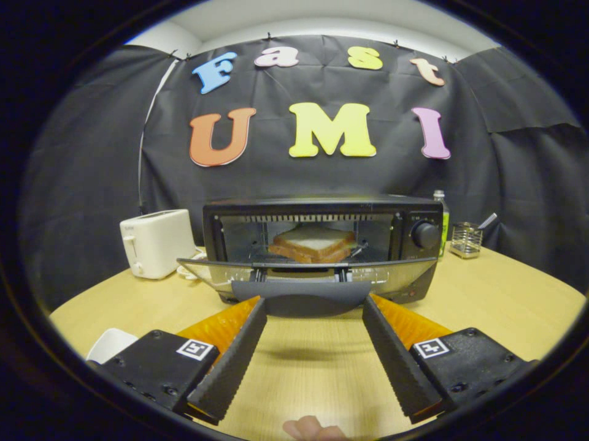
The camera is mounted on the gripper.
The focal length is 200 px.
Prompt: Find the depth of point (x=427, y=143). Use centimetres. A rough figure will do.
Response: approx. 64 centimetres

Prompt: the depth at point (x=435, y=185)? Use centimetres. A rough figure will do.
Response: approx. 65 centimetres

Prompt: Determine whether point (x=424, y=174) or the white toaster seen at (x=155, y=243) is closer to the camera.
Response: the white toaster seen at (x=155, y=243)

